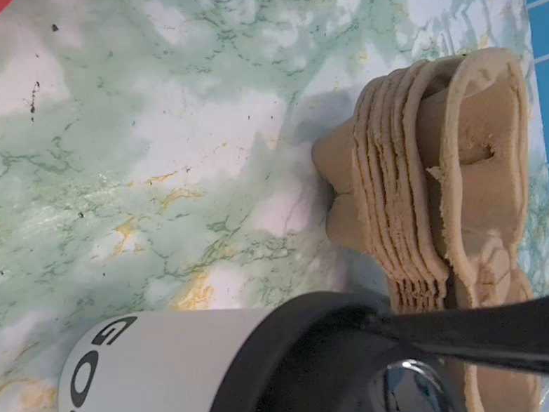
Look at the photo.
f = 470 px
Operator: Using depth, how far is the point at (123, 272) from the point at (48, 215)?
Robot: The distance is about 4.1 centimeters.
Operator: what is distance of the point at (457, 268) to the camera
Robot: 24.6 centimeters or so.
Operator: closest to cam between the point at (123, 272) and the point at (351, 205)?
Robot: The point at (123, 272).
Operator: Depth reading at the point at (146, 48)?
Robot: 21.6 centimeters, roughly.
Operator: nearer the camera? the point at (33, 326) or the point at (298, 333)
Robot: Pretty sure it's the point at (298, 333).
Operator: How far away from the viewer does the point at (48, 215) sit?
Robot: It's 17.2 centimeters away.
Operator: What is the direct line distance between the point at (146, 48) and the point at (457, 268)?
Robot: Just about 17.1 centimeters.
